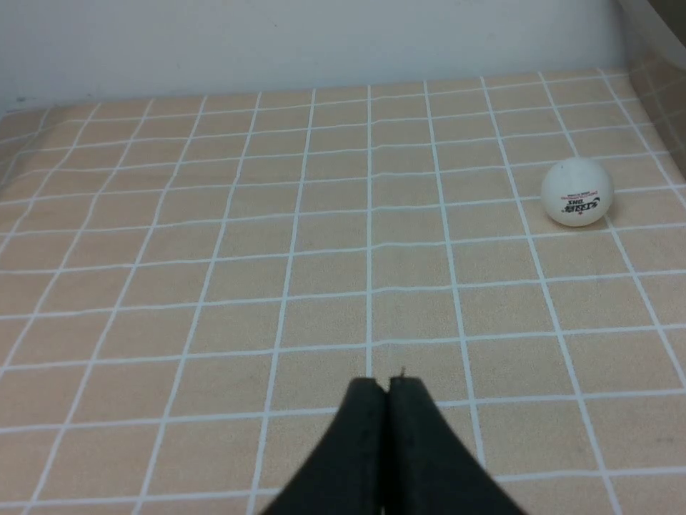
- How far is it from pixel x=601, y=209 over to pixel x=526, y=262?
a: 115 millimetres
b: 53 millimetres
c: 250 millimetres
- b
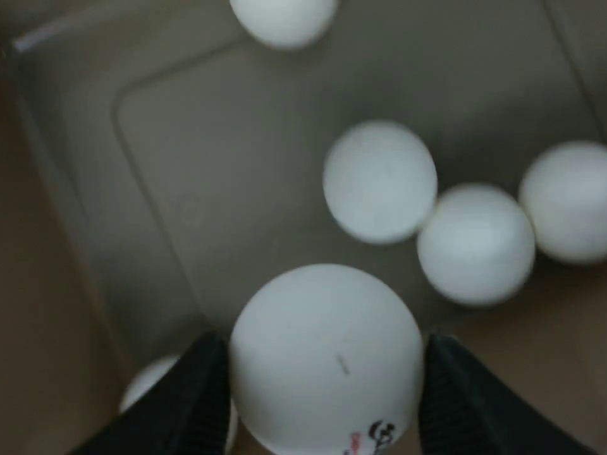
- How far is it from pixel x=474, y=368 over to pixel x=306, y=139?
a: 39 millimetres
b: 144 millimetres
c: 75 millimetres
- b
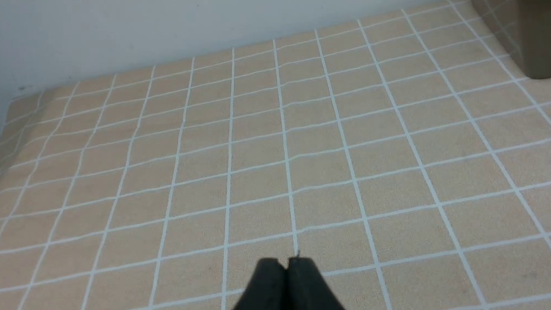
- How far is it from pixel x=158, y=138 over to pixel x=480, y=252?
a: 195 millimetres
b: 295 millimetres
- b
